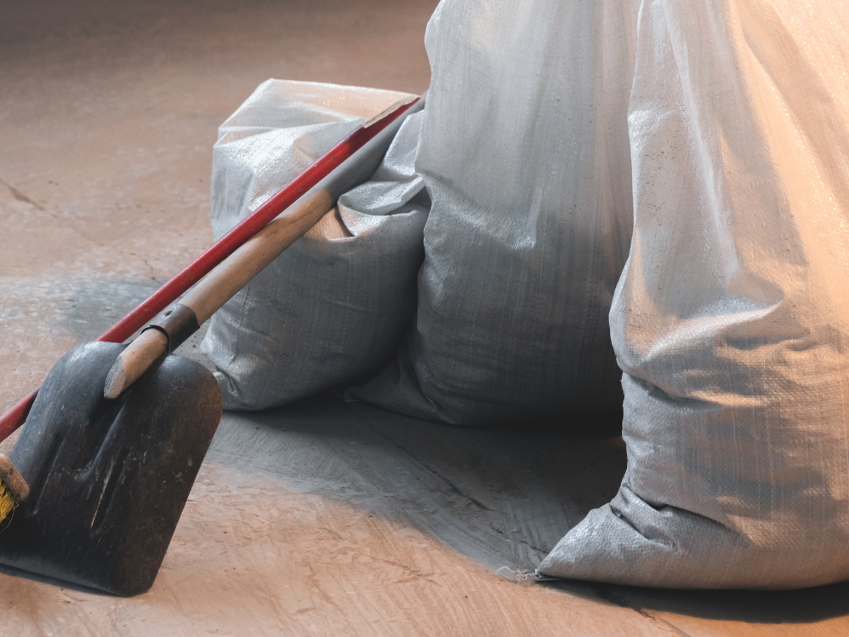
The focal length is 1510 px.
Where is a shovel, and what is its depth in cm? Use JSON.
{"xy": [139, 423], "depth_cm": 234.1}
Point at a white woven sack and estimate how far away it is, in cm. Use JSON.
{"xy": [325, 266], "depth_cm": 276.5}
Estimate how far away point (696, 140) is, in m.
2.326
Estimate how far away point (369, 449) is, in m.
2.814
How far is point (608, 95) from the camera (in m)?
2.558
